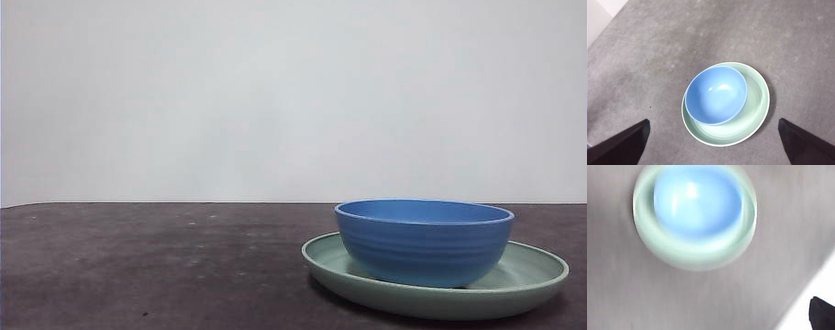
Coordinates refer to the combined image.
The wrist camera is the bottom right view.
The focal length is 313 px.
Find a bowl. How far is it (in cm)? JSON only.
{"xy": [696, 199], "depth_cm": 52.7}
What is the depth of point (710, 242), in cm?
50.3
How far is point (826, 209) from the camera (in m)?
0.559
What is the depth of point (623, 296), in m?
0.460
